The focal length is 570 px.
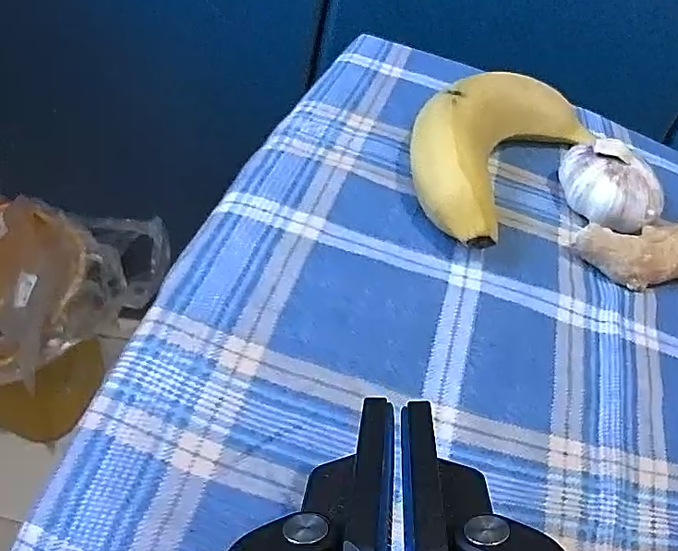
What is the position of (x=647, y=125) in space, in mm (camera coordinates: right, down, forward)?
(319, -158, 519)

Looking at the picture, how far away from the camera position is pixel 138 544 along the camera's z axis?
0.140m

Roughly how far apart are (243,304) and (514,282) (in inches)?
4.37

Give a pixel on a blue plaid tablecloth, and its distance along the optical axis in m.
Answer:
[342, 319], 0.205 m

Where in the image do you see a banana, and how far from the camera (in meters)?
[479, 145], 0.250 meters

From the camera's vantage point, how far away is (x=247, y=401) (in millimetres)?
177

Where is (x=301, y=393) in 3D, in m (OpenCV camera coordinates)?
(-0.012, 0.038, 0.182)

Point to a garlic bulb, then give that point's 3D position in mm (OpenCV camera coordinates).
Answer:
[610,185], at (128, -43, 247)

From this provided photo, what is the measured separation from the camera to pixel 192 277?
206 mm

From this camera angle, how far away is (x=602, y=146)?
25.0cm

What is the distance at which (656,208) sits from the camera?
24.7 centimetres

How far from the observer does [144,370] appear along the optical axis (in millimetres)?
176

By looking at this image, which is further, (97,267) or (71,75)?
(97,267)

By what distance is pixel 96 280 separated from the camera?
0.588 meters

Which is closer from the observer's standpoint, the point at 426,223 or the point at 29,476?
the point at 426,223

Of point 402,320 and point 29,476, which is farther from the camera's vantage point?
point 29,476

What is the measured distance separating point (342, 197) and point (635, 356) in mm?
144

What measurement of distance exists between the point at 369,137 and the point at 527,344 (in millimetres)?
133

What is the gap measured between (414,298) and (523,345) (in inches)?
1.80

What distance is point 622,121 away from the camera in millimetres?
518
